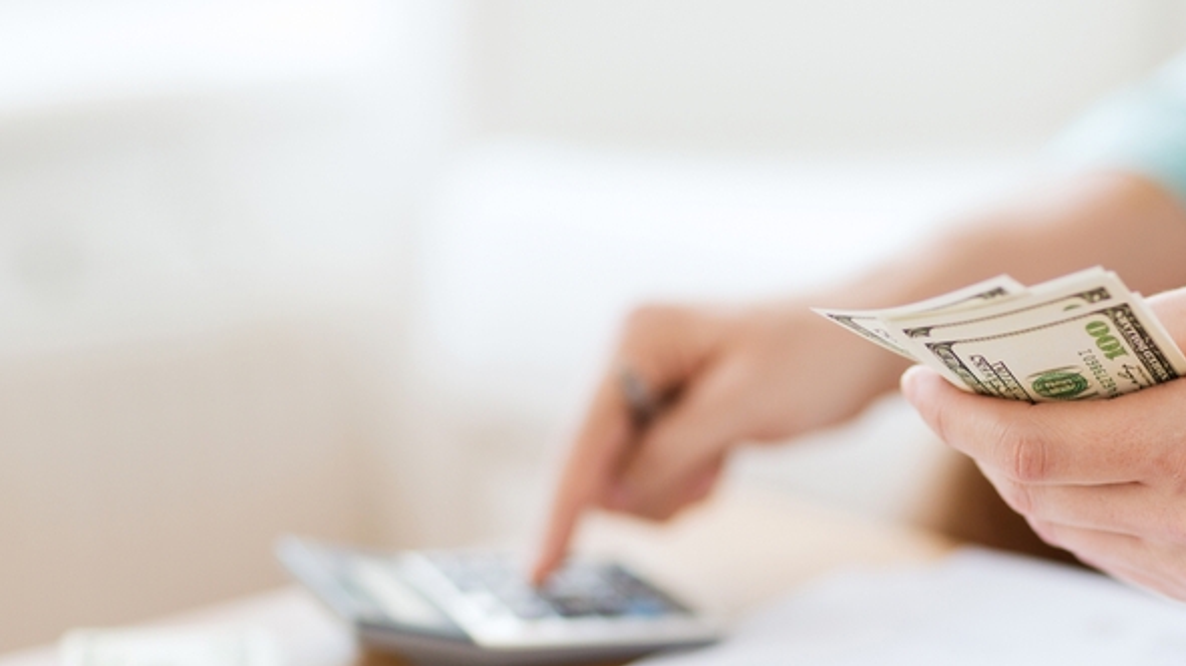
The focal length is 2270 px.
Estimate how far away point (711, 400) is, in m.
0.873
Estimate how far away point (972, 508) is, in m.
0.960
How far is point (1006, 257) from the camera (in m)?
0.891
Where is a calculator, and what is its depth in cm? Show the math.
Pixel: (490, 606)
Endpoints: (281, 562), (719, 634)
Size in the image = √((719 − 281)² + (634 − 562)²) = 444 px
True size ≈ 16.0 cm
Depth = focal length × true size / size in the image = 2270 × 16.0 / 444 = 81.8 cm
